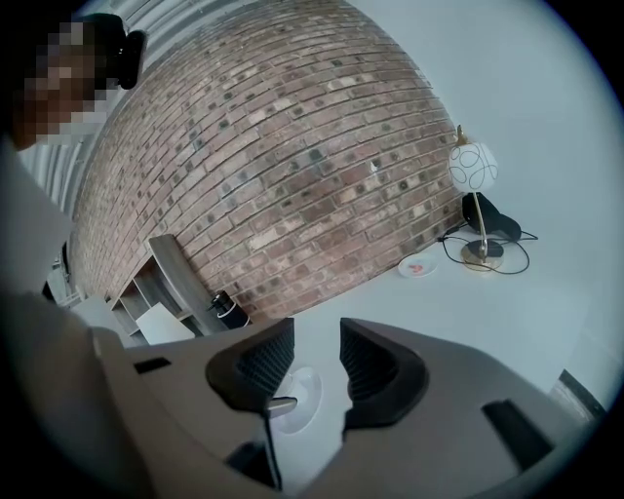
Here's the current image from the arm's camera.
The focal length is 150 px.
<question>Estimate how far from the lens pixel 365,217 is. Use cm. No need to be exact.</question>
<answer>52 cm</answer>
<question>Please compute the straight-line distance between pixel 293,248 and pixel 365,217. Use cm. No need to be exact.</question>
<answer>28 cm</answer>
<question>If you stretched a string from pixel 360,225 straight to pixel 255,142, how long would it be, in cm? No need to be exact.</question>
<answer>48 cm</answer>
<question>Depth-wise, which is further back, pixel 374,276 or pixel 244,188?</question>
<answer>pixel 374,276</answer>
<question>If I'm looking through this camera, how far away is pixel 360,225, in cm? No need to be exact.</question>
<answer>53 cm</answer>
